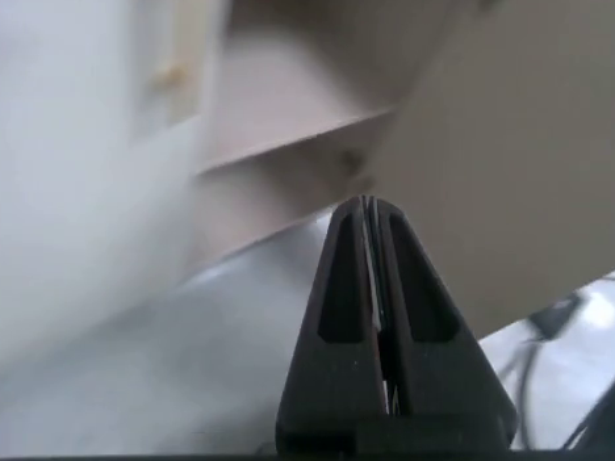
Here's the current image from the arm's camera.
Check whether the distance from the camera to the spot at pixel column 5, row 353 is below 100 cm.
yes
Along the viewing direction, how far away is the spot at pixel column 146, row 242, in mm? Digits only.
576
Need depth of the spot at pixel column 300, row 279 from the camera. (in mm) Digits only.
949
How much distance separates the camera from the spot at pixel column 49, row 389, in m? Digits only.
0.707
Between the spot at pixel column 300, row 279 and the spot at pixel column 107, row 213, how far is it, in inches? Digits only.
21.1
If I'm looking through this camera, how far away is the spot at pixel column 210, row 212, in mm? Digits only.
816
